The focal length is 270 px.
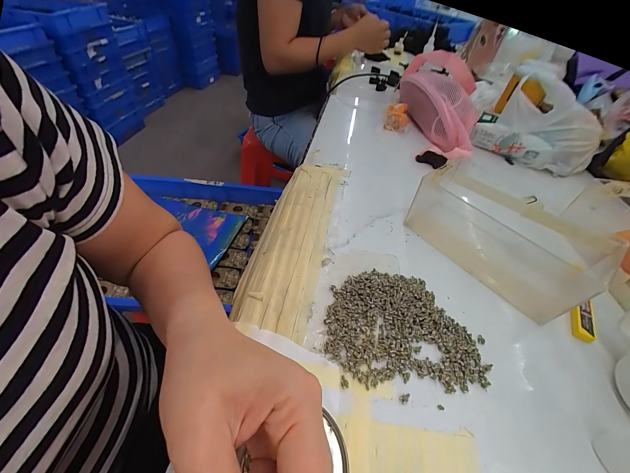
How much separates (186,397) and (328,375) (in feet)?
0.402

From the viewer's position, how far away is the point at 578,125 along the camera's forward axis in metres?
0.446

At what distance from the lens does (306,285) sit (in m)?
0.267

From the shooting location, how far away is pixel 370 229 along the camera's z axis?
0.336 metres

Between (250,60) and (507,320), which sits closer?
(507,320)

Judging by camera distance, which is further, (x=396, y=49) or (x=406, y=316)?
(x=396, y=49)

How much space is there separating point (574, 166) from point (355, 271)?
18.01 inches

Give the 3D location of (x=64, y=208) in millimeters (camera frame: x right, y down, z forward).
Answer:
(-168, -19, 181)

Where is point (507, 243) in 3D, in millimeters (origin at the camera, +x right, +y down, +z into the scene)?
(239, 9, 334)

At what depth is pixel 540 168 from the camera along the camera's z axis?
0.470 meters

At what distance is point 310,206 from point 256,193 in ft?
1.363

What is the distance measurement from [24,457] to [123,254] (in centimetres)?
16.4

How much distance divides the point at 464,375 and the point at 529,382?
58mm

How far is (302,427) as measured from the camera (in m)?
0.117

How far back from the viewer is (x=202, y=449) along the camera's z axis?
11.0cm

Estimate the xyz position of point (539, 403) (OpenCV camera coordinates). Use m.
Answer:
(0.182, 0.135, 0.218)

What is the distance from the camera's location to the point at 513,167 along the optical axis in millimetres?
490

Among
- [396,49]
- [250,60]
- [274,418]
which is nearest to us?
[274,418]

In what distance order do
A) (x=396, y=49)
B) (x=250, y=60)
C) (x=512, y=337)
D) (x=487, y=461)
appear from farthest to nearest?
1. (x=396, y=49)
2. (x=250, y=60)
3. (x=512, y=337)
4. (x=487, y=461)

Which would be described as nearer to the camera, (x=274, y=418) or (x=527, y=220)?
(x=274, y=418)

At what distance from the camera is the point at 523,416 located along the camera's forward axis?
8.27 inches

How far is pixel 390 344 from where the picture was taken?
233 millimetres

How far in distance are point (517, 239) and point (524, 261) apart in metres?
0.030
